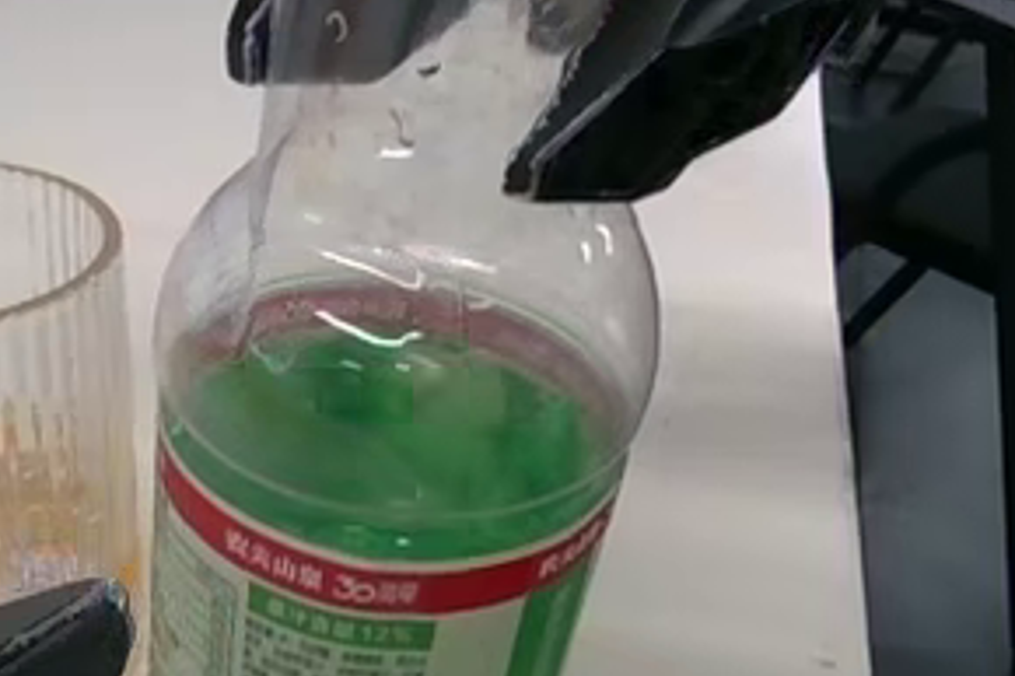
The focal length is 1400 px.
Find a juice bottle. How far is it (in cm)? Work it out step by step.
Pixel: (404, 348)
Edge pixels: (164, 301), (655, 351)
Apparent size = sqrt((655 - 164)^2 + (351 - 301)^2) = 494 px
Real size: about 6.2 cm
Depth = focal length * real size / apparent size = 1400 * 6.2 / 494 = 17.6 cm
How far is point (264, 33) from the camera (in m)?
0.17
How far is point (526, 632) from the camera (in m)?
0.18
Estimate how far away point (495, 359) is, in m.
0.16
